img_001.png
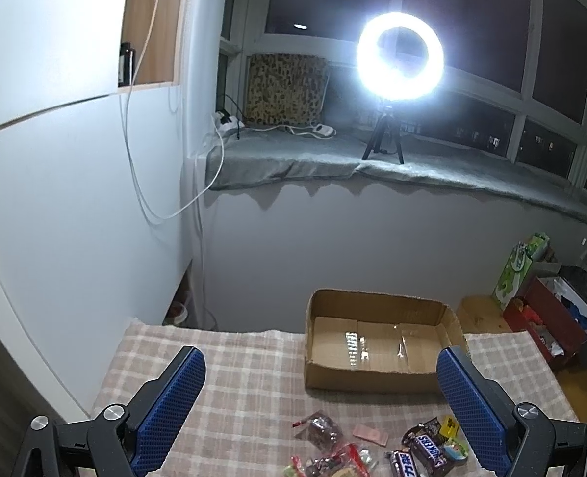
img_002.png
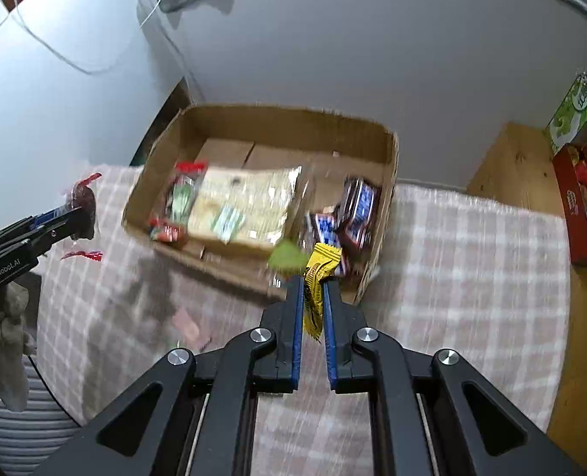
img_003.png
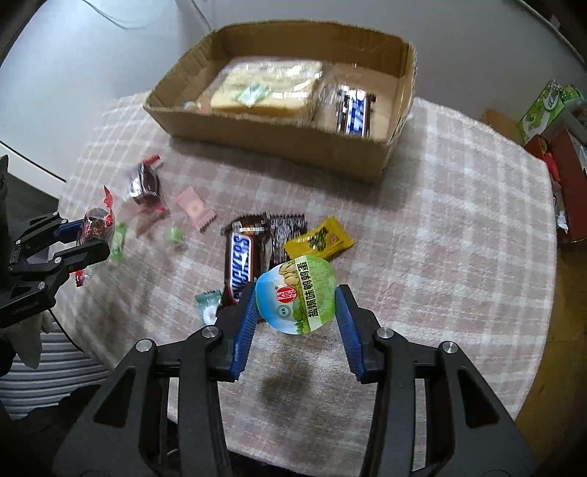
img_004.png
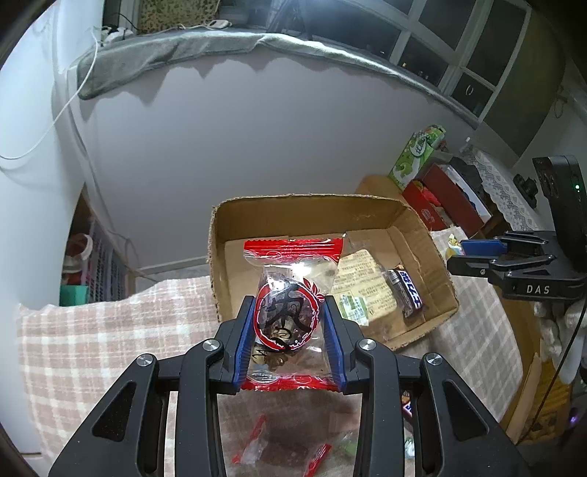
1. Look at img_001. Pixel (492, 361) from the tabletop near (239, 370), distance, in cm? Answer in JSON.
{"estimate_cm": 46.0}
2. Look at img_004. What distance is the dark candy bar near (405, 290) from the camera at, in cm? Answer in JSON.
{"estimate_cm": 24.3}
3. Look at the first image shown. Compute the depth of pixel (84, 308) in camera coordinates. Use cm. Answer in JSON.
{"estimate_cm": 35.7}
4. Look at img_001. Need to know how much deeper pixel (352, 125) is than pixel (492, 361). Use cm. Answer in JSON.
{"estimate_cm": 89.9}
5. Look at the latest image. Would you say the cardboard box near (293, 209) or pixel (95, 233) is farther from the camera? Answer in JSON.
{"estimate": "pixel (95, 233)"}
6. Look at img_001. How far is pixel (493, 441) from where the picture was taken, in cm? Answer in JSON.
{"estimate_cm": 5.5}
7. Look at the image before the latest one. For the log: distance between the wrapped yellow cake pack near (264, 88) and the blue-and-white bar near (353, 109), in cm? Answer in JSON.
{"estimate_cm": 8.6}
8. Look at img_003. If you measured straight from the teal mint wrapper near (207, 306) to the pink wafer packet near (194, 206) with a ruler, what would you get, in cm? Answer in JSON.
{"estimate_cm": 9.4}
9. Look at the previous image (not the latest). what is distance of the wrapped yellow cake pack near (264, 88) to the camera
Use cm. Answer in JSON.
{"estimate_cm": 18.1}
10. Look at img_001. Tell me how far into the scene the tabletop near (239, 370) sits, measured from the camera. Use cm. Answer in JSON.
{"estimate_cm": 43.1}
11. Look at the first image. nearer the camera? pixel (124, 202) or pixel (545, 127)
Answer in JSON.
{"estimate": "pixel (124, 202)"}
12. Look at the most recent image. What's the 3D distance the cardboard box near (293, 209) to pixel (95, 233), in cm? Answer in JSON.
{"estimate_cm": 64.6}
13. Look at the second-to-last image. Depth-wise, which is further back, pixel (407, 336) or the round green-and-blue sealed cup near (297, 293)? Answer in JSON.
{"estimate": "pixel (407, 336)"}
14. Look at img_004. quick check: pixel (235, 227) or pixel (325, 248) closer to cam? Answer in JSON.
{"estimate": "pixel (325, 248)"}
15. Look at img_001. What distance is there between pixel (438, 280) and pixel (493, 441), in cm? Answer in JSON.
{"estimate_cm": 101.7}
